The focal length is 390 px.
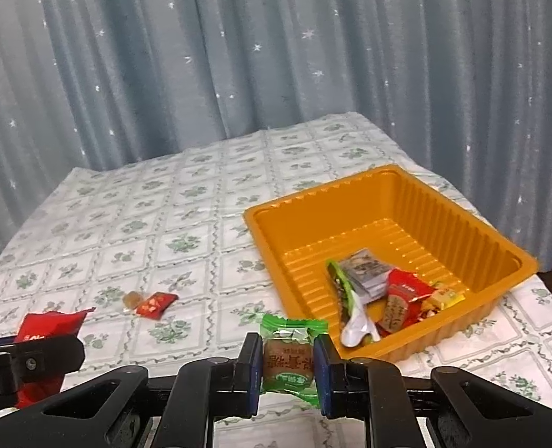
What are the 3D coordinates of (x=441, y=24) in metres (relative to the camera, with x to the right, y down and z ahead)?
(0.430, -0.533, 0.880)

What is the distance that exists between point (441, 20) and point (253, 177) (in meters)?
0.673

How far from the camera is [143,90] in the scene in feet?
3.190

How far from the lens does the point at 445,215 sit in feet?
1.330

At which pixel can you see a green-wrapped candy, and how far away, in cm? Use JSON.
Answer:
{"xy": [291, 359], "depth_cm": 13.0}

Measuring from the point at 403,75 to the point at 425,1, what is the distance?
0.737ft

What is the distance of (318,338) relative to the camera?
12.8 cm

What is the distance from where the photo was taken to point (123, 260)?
573mm

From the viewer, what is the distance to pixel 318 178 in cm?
66.0

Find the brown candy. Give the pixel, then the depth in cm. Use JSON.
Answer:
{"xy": [131, 300], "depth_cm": 46.7}

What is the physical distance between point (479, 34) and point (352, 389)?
1.139 metres

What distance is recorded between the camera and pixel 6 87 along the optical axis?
33.34 inches

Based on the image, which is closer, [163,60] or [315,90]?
[163,60]

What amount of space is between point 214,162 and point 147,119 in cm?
31.6

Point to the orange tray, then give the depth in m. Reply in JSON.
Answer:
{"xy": [473, 221], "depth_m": 0.366}

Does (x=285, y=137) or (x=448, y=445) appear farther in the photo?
(x=285, y=137)

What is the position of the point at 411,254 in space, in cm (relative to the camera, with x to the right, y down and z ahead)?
(16.0, 3.5, 44.9)

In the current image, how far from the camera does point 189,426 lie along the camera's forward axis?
0.212ft

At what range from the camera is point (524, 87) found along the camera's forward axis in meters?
1.031
